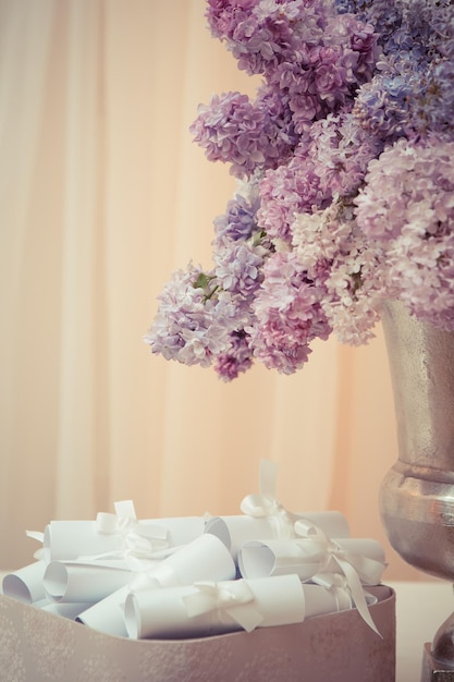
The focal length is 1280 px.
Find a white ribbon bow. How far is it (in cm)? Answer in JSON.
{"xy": [348, 568], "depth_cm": 107.5}
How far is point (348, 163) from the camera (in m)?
1.029
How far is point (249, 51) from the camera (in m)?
1.065
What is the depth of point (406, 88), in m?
0.994
